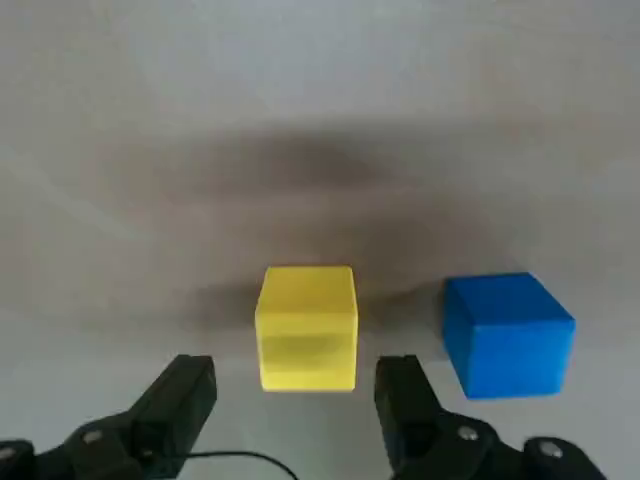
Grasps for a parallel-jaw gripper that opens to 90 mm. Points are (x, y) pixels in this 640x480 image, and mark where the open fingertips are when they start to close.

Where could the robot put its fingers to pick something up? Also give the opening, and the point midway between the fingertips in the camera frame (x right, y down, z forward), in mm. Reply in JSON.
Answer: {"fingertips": [[246, 317], [373, 317]], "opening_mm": 71, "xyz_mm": [-7, 41, 216]}

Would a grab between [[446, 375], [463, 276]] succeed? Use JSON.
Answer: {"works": true}

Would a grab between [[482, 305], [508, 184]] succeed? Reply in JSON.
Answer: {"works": false, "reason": "finger_hits_object"}

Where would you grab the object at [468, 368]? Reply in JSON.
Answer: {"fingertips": [[426, 360], [571, 291]]}

